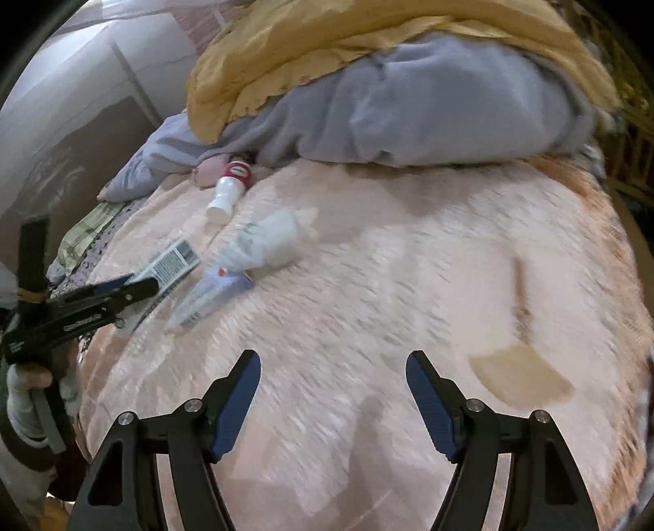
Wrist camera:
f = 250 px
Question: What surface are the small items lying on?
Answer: A fluffy, pale pinkish blanket

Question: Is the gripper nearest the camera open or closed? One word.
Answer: Open

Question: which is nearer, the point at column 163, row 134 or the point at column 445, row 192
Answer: the point at column 445, row 192

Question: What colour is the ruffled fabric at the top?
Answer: The ruffled fabric is yellow.

